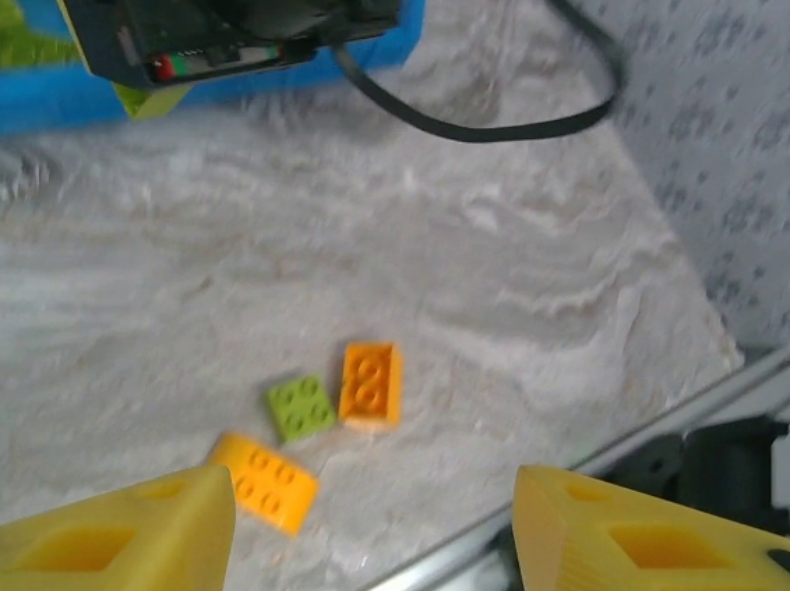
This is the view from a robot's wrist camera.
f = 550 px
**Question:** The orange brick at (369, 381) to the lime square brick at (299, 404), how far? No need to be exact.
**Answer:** 5 cm

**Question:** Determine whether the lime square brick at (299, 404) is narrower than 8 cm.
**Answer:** yes

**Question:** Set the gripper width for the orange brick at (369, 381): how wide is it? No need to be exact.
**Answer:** 4 cm

